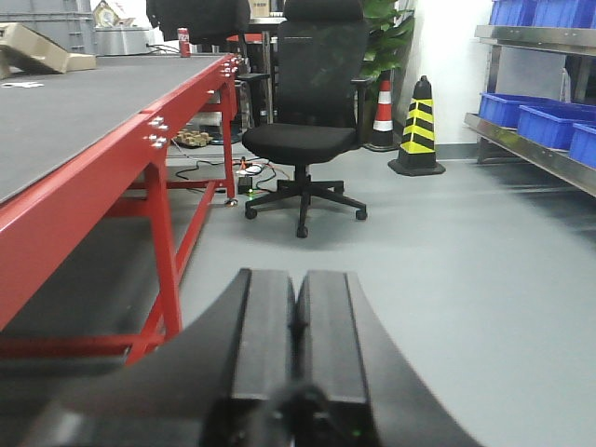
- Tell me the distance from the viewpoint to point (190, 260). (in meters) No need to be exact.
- Maybe 2.05 m.
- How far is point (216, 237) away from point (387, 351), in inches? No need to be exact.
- Somewhere around 86 in.
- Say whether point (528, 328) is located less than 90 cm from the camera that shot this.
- no
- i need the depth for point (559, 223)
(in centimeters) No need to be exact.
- Somewhere near 228 cm.
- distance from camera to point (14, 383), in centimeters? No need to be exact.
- That's 133 cm.
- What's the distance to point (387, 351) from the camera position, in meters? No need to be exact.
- 0.09 m or so.
